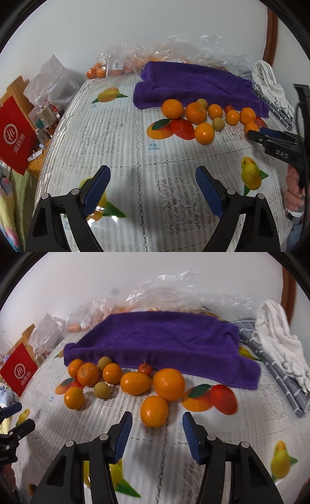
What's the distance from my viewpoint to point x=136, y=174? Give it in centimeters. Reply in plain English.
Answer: About 14.8 cm from the camera.
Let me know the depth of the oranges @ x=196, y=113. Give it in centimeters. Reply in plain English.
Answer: 19.3 cm, roughly.
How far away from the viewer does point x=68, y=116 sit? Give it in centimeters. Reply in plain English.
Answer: About 22.3 cm.
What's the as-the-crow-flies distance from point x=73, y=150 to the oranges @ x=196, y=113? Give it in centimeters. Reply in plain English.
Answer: It's about 21.7 cm.
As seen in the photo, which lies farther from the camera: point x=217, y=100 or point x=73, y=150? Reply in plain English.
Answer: Point x=217, y=100, I'd say.
